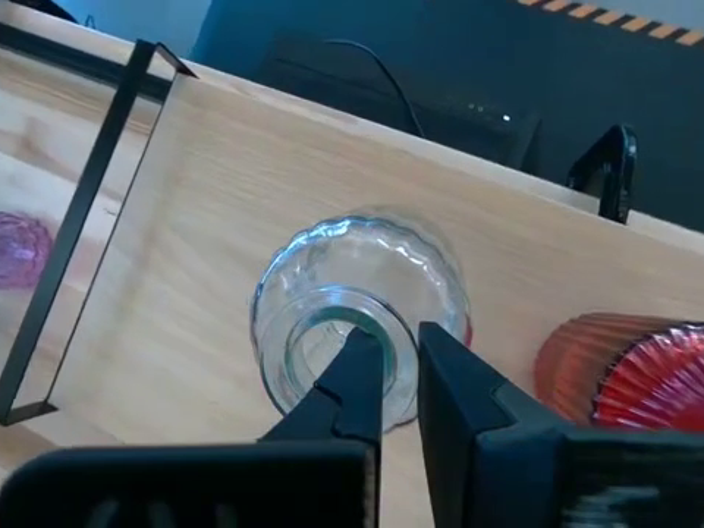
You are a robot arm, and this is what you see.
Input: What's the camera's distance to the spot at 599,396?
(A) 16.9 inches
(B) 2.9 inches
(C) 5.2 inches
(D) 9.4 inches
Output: (C)
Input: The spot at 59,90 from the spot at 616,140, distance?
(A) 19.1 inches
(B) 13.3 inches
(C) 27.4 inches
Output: (A)
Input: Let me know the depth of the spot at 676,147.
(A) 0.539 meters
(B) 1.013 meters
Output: (B)
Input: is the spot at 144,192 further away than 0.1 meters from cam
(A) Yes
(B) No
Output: (A)
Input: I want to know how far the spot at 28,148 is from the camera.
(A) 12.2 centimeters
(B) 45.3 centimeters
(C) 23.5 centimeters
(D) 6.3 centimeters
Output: (B)
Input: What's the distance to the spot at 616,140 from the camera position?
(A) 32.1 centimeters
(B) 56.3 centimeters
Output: (A)
